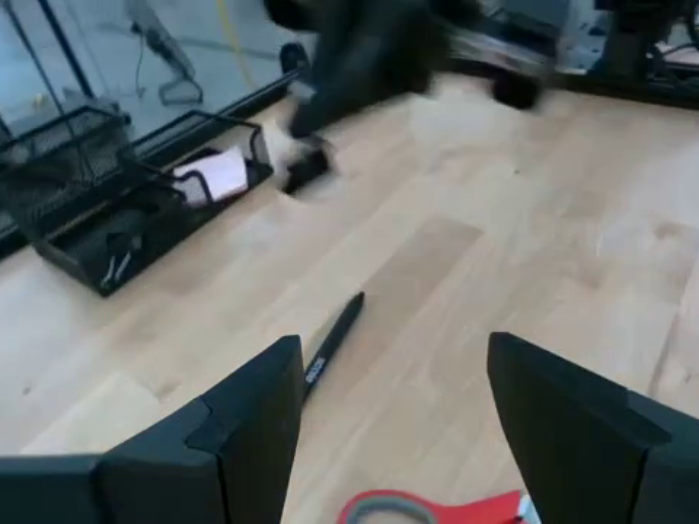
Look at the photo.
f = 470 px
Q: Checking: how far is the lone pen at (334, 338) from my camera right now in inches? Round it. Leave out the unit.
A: 12
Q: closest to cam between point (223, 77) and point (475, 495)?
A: point (475, 495)
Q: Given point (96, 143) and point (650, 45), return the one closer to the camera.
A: point (96, 143)
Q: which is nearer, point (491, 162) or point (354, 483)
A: point (354, 483)
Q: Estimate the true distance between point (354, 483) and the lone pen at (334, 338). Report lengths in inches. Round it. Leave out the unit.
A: 4
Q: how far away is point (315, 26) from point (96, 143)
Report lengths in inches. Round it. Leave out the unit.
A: 10
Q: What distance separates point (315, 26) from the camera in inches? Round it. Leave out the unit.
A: 9
